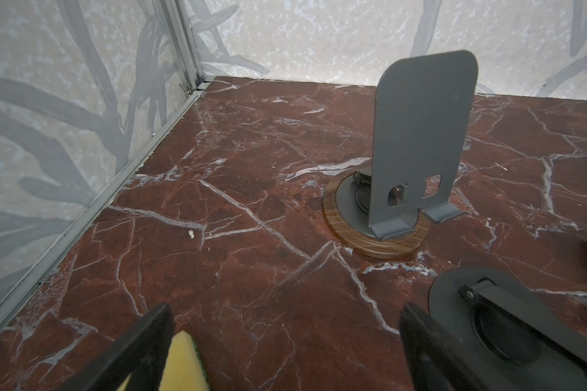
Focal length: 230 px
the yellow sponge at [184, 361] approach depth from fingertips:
1.3 cm
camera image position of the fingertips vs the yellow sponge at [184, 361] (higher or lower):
higher
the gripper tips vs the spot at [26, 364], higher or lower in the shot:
higher
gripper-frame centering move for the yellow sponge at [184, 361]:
left 5.6 cm / down 5.2 cm
